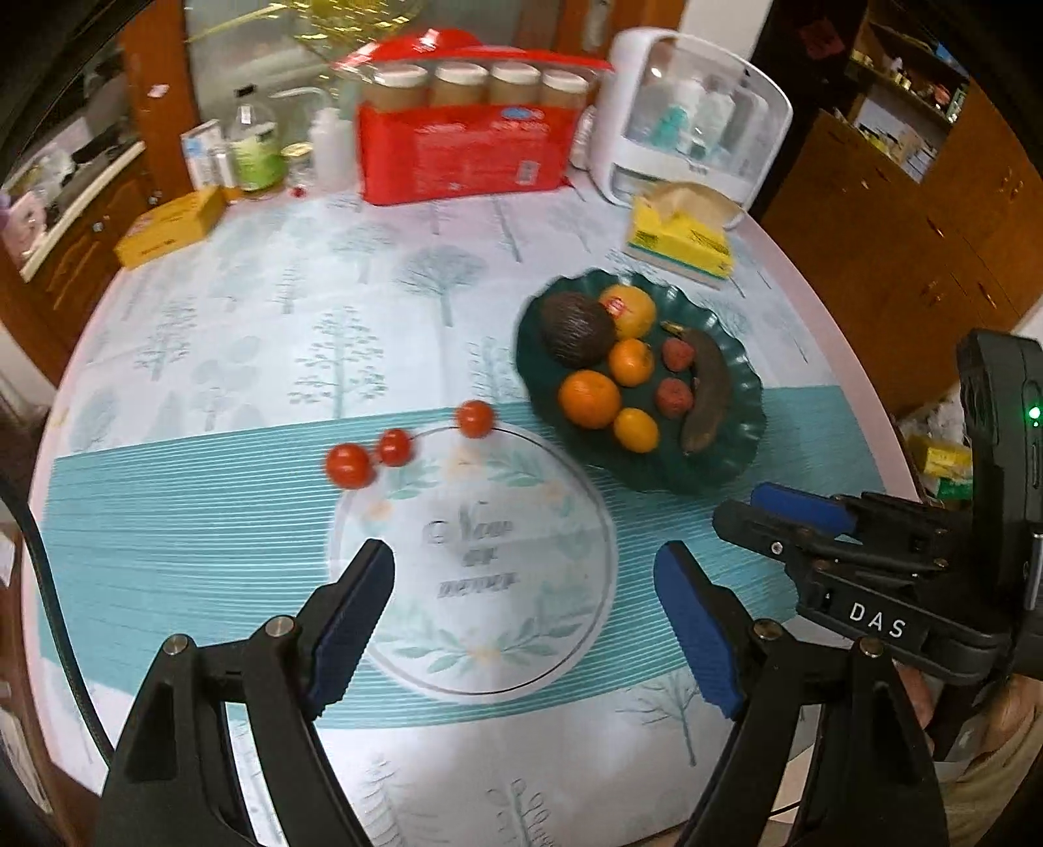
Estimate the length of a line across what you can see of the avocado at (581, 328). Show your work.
Actual span ≈ 5.7 cm
Edges: (542, 332), (614, 326)
Span in pixels = √((614 - 542)² + (332 - 326)²) = 72 px
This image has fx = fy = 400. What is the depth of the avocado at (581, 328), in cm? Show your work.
Distance = focal length × actual span / span in pixels = 400 × 5.7 / 72 = 31.7 cm
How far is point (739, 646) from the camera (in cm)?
6.7
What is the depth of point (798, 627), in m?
0.252
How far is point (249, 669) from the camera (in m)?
0.056
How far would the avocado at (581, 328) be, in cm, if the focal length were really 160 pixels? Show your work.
Distance = focal length × actual span / span in pixels = 160 × 5.7 / 72 = 12.7 cm
